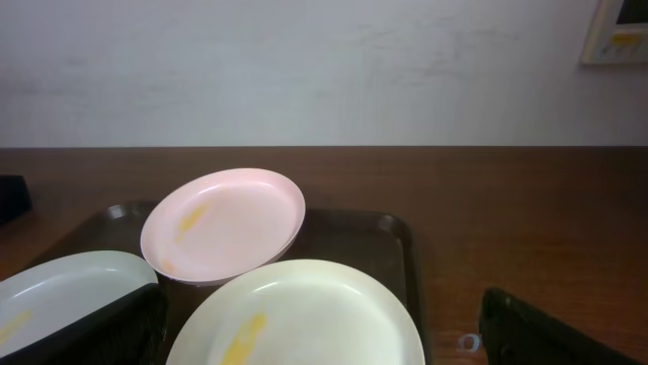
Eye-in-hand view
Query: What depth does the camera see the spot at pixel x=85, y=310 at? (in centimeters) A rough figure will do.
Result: Roughly 31 cm from the viewpoint.
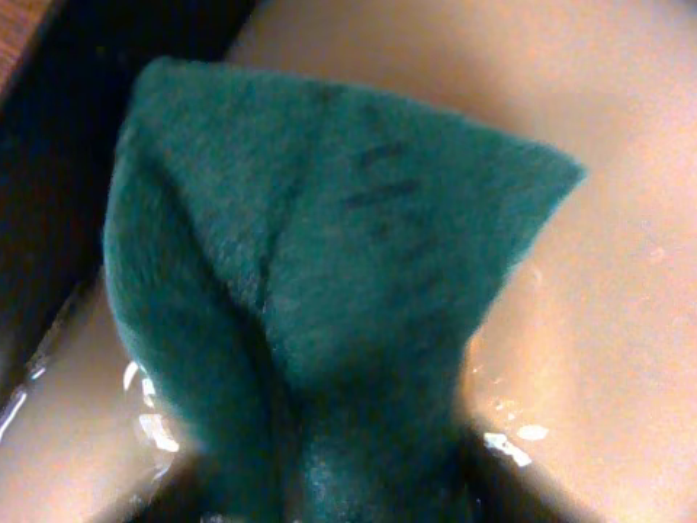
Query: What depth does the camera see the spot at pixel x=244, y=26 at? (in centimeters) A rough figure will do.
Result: Roughly 9 cm from the viewpoint.
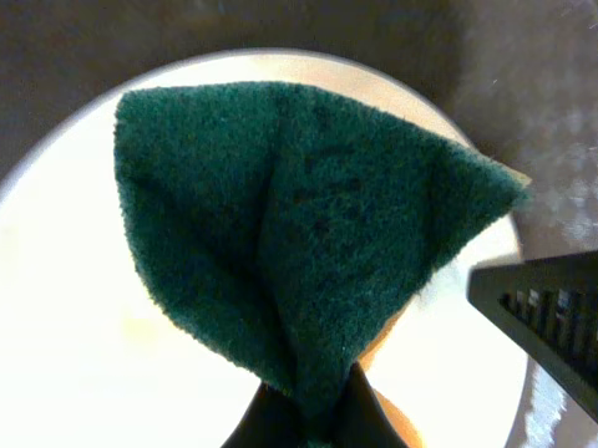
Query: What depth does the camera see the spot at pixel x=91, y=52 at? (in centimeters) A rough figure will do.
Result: Roughly 12 cm from the viewpoint.
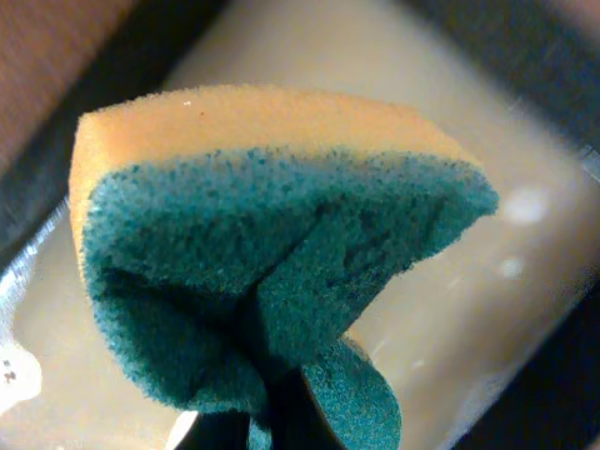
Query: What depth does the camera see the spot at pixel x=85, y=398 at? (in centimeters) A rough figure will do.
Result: Roughly 15 cm from the viewpoint.
